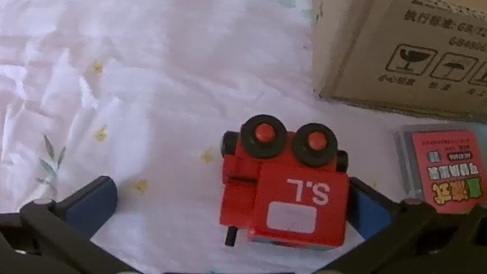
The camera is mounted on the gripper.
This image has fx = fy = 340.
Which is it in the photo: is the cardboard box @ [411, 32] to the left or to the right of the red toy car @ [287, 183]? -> Right.
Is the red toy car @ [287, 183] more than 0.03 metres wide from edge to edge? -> Yes.
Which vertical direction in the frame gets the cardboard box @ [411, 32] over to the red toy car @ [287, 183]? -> Down.
